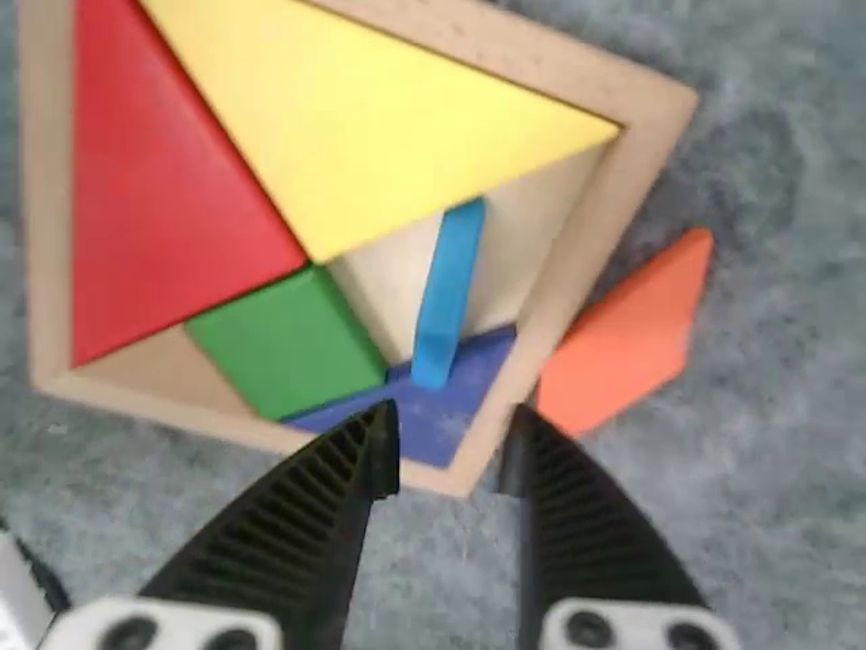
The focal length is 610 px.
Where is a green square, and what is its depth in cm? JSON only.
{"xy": [286, 340], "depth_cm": 14.7}
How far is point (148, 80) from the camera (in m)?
0.11
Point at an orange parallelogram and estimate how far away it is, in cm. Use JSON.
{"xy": [629, 332], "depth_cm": 14.7}
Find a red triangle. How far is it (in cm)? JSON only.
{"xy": [156, 218], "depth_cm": 13.0}
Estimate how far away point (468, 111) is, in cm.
11.6
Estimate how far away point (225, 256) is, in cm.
13.4
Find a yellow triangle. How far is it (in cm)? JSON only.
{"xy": [367, 129], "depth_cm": 11.9}
